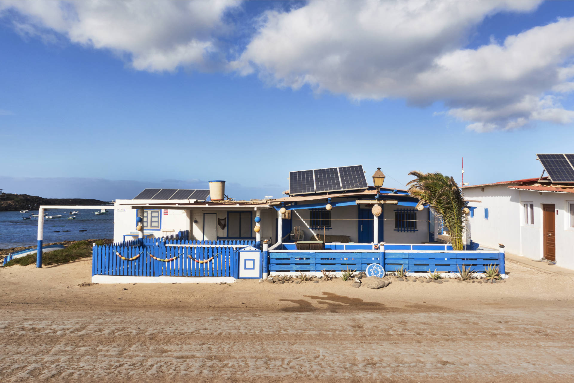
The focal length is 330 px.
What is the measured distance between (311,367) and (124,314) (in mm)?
5335

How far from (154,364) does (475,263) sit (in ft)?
34.6

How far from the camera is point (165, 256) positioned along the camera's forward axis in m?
11.9

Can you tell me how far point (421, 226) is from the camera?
16.7 m

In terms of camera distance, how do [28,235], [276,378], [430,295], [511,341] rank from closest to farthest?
[276,378] < [511,341] < [430,295] < [28,235]

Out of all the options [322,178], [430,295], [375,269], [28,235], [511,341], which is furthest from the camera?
[28,235]

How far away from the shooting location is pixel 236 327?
283 inches

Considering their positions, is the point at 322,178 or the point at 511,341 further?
the point at 322,178

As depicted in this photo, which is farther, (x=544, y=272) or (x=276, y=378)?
(x=544, y=272)

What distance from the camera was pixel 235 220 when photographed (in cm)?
1752

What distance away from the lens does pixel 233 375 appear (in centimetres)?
512

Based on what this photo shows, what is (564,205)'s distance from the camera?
508 inches

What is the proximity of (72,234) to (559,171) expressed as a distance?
62154 millimetres

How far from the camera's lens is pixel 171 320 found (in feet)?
25.3

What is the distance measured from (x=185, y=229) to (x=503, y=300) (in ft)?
47.2

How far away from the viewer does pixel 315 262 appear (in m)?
11.7

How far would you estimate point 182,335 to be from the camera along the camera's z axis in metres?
6.72

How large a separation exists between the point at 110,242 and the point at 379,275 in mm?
26145

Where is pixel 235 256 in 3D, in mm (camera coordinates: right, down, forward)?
(-1853, 2317, 11703)

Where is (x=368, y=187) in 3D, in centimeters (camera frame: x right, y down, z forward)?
(355, -20, 1431)

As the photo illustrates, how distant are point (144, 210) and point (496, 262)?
657 inches

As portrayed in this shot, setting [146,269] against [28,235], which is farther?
[28,235]

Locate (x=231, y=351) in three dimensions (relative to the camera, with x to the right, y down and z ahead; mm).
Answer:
(-999, 2902, 5934)
